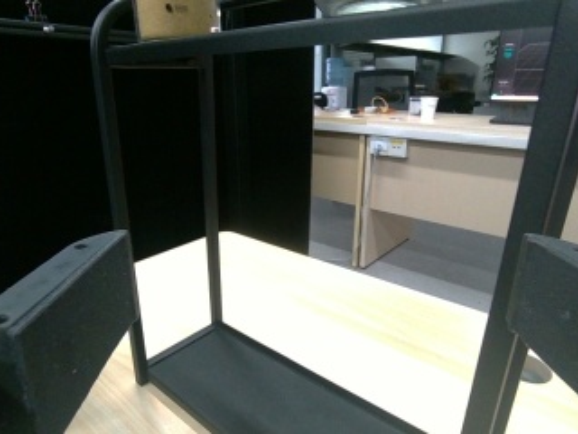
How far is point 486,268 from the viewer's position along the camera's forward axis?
1.798 metres

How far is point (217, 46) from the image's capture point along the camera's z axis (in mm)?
193

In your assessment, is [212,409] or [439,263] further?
[439,263]

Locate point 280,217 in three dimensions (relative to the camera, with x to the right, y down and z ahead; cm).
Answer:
(-3.3, 0.4, 159.3)

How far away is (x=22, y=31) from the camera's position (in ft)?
3.261

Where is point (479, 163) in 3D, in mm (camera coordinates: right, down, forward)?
(634, -177, 1312)

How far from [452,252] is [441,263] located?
153mm

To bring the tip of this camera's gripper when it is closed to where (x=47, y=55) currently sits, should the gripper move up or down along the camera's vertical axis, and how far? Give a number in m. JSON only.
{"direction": "up", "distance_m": 0.454}

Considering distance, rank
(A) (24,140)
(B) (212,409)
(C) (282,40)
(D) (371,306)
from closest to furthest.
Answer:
1. (C) (282,40)
2. (B) (212,409)
3. (D) (371,306)
4. (A) (24,140)

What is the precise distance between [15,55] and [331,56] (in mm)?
3337

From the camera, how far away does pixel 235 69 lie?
4.419 feet

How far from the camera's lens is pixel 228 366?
0.294 metres

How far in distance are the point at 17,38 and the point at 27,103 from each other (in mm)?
164

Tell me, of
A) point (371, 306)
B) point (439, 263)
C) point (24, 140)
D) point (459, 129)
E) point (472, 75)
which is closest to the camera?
point (371, 306)

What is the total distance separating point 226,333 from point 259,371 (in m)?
0.055

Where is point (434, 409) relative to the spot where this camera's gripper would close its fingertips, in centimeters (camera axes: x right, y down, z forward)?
(9.4, 12.7, 16.1)

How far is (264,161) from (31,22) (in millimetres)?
826

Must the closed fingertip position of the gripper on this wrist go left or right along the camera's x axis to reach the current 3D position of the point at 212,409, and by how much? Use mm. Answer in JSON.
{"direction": "left", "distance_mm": 57}

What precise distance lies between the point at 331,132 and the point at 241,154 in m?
0.423

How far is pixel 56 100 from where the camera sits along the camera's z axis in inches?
43.81

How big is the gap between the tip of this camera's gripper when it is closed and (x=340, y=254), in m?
1.807

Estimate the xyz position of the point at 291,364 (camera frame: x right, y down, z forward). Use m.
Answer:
(0.002, 0.110, 0.293)

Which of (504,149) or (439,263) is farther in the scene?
(439,263)

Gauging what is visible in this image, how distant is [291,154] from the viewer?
4.927ft

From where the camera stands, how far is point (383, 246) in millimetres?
1847

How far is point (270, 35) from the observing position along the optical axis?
0.172m

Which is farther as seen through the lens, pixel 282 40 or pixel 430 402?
pixel 430 402
